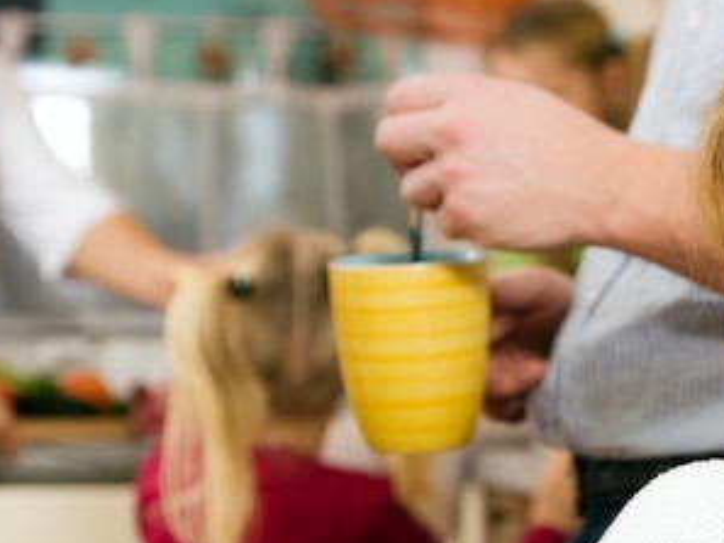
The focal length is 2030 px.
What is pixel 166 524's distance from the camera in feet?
6.71

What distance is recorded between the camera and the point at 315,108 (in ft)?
13.1

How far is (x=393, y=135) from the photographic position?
1.05 m

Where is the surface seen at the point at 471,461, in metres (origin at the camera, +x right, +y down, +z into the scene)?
(0.14, 0.24, 2.53)

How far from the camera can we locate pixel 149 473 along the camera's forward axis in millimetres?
2117

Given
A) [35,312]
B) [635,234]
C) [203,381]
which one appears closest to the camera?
[635,234]

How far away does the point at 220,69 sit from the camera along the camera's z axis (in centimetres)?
401

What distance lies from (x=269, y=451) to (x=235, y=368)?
0.31 feet

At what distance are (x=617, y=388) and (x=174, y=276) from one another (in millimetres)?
1146

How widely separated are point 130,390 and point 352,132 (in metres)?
0.73

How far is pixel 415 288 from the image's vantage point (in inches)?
43.5

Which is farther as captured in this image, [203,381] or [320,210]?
[320,210]

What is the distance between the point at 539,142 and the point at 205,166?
9.91 ft

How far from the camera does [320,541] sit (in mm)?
1939

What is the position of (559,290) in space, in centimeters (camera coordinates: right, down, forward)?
(13, 1, 132)

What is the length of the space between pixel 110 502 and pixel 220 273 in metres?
0.98

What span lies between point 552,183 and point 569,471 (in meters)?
0.45

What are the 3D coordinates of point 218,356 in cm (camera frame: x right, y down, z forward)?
(-14, 9, 205)

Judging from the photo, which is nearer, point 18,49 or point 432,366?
point 432,366

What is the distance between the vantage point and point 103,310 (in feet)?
12.9

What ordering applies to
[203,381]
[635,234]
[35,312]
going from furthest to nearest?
[35,312] > [203,381] > [635,234]

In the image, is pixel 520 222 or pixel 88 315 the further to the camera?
pixel 88 315

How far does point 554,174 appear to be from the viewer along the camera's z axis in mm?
1012
